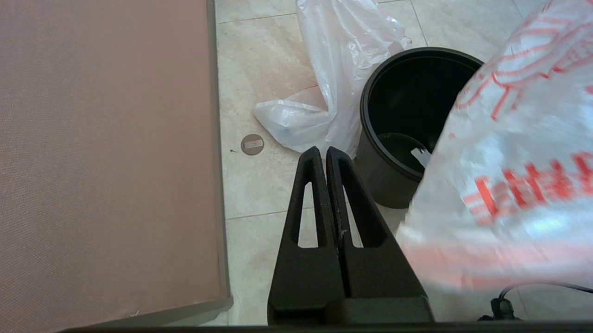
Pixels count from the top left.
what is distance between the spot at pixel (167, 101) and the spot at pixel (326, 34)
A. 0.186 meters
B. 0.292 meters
B
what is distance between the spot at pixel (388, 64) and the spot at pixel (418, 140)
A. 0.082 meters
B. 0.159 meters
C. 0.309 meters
C
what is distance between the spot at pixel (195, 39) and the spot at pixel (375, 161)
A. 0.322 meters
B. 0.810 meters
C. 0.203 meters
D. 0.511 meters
D
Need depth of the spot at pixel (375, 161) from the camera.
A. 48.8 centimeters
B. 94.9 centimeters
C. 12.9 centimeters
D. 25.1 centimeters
A
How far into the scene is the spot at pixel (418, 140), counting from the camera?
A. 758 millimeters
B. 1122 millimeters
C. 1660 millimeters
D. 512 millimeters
A
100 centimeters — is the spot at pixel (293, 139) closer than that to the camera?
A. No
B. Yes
B
